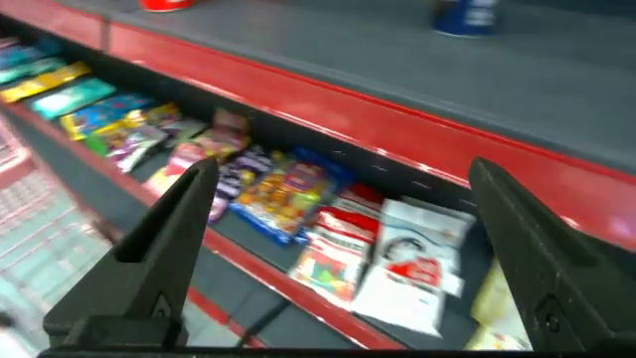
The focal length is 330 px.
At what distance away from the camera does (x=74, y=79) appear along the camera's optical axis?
1184mm

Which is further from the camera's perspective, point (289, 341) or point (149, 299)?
point (289, 341)

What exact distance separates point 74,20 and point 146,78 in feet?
2.162

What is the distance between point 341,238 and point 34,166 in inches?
21.18

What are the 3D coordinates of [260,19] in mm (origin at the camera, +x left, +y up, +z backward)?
(71, 199, -402)

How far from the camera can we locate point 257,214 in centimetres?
66.7

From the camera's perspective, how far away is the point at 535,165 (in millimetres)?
208

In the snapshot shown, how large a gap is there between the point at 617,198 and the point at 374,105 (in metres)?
0.160

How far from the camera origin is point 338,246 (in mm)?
602

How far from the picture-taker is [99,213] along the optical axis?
1.244 metres

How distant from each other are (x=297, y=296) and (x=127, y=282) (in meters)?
0.555

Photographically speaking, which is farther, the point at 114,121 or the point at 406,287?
the point at 114,121

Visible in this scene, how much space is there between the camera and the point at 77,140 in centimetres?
91.3

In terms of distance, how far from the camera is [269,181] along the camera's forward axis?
730mm

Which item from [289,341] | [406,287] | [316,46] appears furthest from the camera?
[289,341]

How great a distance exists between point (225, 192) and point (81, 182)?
94.8 centimetres

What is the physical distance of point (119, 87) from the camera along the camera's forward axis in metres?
1.165

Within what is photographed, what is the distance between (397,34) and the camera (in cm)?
35.5

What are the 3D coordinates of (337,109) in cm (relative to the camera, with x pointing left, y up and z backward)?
(-1.6, 5.9, -27.2)

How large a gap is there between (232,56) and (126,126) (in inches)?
30.68

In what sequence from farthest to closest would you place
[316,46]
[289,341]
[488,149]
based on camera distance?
1. [289,341]
2. [316,46]
3. [488,149]

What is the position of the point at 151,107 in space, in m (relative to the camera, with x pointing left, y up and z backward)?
(0.530, 0.233, -1.039)

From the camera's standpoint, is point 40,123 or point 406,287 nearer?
point 406,287
